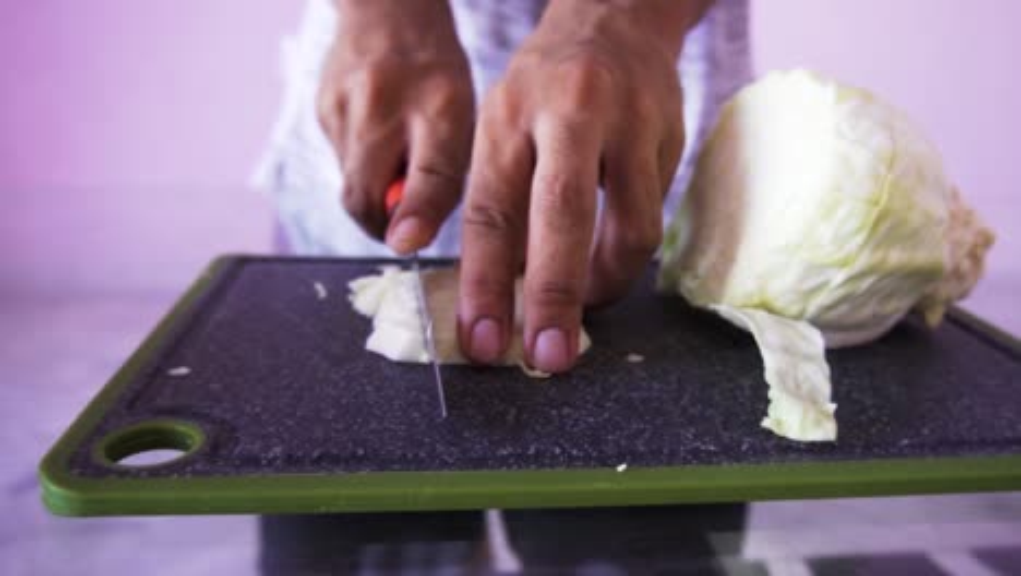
Prompt: How far off is the cabbage from whoever took this picture? Report lengths in centimeters.
Response: 57.5 cm

Prompt: How far is it from the hole in cutting board at (149,444) over to the cabbage at (817,232)? Report lengths in centimeters.
Response: 28.8 cm

Prompt: So how far away from us is the hole in cutting board in this picture? Report lengths in centimeters.
Response: 50.8 cm

